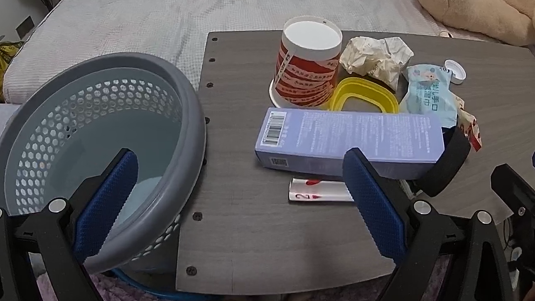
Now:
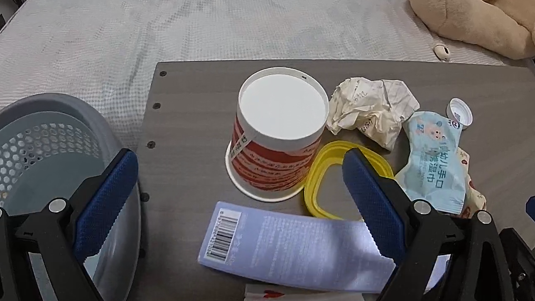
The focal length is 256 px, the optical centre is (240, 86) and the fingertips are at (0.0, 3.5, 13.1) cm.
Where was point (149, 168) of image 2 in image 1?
[209, 100]
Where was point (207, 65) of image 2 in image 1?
[250, 33]
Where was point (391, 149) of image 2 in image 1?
[395, 88]
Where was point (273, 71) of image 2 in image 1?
[305, 19]
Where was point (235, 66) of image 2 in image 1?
[272, 34]
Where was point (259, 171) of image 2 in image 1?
[298, 85]
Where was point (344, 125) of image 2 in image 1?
[356, 65]
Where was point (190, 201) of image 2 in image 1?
[242, 120]
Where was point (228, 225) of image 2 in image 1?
[277, 121]
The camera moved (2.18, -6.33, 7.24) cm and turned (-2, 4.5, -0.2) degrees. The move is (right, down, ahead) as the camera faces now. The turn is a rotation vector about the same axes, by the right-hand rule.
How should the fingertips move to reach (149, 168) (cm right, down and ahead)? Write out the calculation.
In image 1: (209, 100)
Lens distortion: too large to triangulate
Depth ≈ 19.6 cm
Right of the camera ≈ -7.5 cm
Down from the camera ≈ 6.8 cm
From the fingertips = (right, down, depth) - fingertips = (-7.5, 6.8, 19.6) - (0.0, 3.5, 13.1) = (-7.5, 3.3, 6.5) cm
Between the fingers? no
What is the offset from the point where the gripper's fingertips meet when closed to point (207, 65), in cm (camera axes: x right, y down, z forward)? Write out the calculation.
In image 1: (250, 33)
Lens distortion: small
With the camera's turn undone = (250, 33) rotated by (2, -4.5, 0.2) degrees = (230, 24)
Disparity in y = 24 - 65 = -41 px
Pixels from centre = 24 - 86 = -62 px
Depth = (focal length × move down - pixels from centre × move ahead) / disparity = (256 × (-6.33) - (-62) × 7.24) / (-41) = (-1620.48 - (-448.88)) / (-41) = -1171.6 / (-41) = 28.6 cm
Right of the camera = (x - centre x) × depth / focal length = (207 - 240) × 28.6 / 256 = -3.7 cm
Down from the camera = (y - centre y) × depth / focal length = (65 - 86) × 28.6 / 256 = -2.3 cm
From the fingertips = (right, down, depth) - fingertips = (-3.7, -2.3, 28.6) - (0.0, 3.5, 13.1) = (-3.7, -5.8, 15.5) cm
Between the fingers? no
